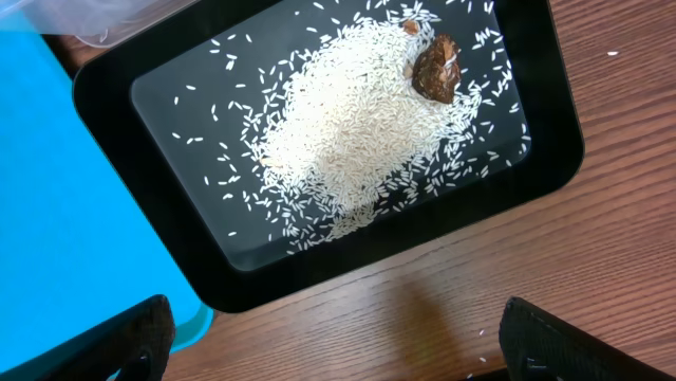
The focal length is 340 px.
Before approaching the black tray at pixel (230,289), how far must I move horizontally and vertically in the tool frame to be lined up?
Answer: left: 8.1 cm, down: 10.8 cm
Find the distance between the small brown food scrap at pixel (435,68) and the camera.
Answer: 19.9 cm
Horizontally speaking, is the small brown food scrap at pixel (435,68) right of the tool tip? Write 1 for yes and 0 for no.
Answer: 1
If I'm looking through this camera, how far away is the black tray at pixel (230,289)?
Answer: 26.3 cm
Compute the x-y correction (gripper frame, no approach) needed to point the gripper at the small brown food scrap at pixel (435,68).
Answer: right: 5.8 cm, up: 5.2 cm
